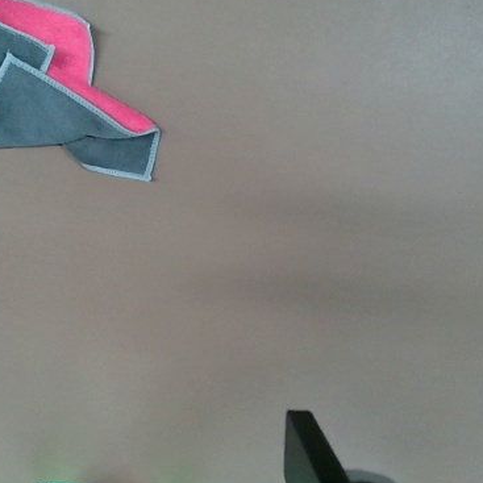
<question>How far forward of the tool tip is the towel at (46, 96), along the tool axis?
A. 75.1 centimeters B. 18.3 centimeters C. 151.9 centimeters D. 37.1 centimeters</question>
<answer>D</answer>
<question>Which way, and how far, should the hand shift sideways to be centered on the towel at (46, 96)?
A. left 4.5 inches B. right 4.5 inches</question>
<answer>A</answer>
